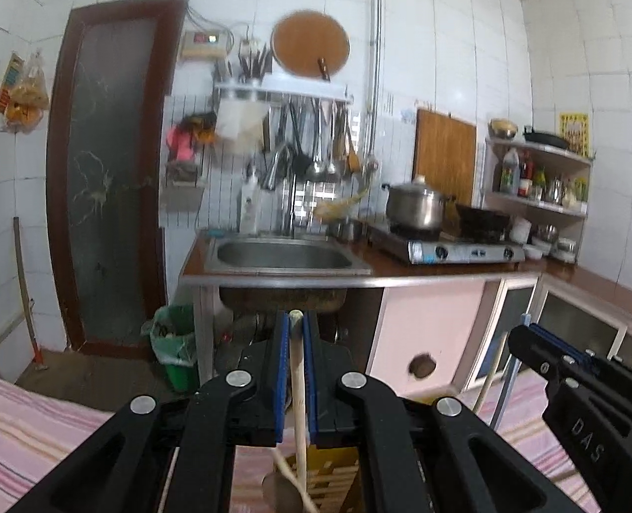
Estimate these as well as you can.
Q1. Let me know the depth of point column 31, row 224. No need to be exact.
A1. 1.05 m from the camera.

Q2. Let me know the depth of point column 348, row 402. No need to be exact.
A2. 0.08 m from the camera.

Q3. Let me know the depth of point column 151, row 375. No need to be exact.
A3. 1.31 m from the camera.

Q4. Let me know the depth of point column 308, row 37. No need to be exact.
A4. 1.14 m from the camera.

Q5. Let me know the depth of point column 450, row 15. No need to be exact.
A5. 1.29 m from the camera.

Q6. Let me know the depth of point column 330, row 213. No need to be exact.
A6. 1.38 m from the camera.

